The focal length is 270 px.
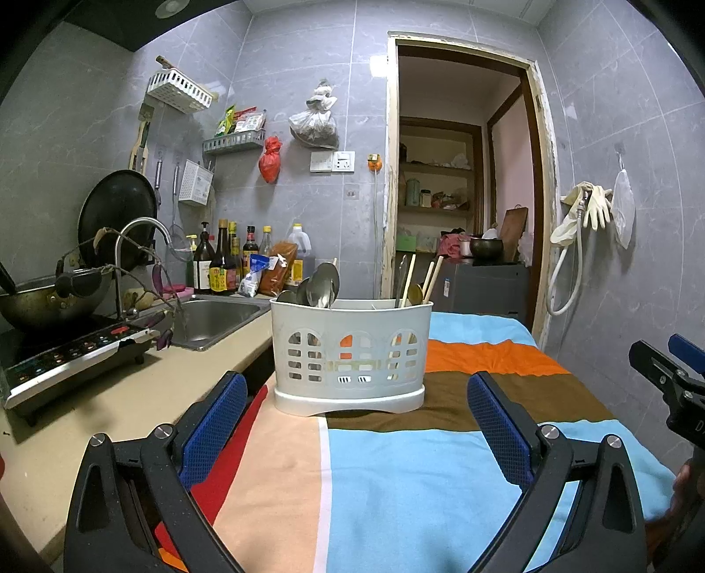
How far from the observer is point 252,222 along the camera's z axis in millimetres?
1026

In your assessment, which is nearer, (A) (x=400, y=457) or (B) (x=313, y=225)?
(A) (x=400, y=457)

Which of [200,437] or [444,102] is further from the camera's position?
[444,102]

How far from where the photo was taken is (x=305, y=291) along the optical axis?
0.304 metres

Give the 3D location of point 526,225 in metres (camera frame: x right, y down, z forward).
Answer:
(1.041, -0.437, 1.349)

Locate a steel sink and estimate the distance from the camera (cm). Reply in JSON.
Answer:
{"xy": [216, 320], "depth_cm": 81.2}

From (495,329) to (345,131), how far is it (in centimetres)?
88.6

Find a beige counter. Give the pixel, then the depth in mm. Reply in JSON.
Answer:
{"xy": [132, 397], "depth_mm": 245}

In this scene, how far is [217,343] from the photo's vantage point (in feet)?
1.514

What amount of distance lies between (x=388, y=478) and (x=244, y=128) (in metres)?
1.145

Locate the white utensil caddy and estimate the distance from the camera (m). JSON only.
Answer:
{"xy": [350, 355], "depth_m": 0.280}

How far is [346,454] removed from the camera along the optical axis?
0.222m

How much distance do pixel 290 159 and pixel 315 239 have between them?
0.351 m

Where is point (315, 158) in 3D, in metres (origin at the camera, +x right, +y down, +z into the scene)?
(-0.149, -0.541, 0.945)

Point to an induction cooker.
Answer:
(66, 357)

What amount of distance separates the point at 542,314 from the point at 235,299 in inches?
48.60

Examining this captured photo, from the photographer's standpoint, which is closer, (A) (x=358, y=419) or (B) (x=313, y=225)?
(A) (x=358, y=419)

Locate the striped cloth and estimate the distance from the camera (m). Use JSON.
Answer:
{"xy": [397, 476], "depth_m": 0.191}

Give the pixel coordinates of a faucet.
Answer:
(118, 263)

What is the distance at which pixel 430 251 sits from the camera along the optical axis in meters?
2.183

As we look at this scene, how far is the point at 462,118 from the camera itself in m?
1.876

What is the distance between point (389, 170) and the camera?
3.095 feet

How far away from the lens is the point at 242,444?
0.720ft
